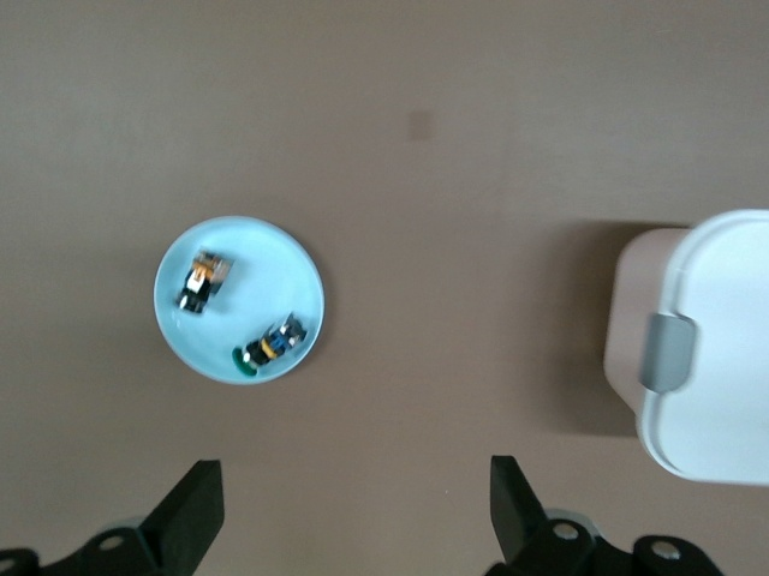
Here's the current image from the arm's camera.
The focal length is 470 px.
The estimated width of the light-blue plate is 18.8cm.
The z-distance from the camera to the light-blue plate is 52.0cm.
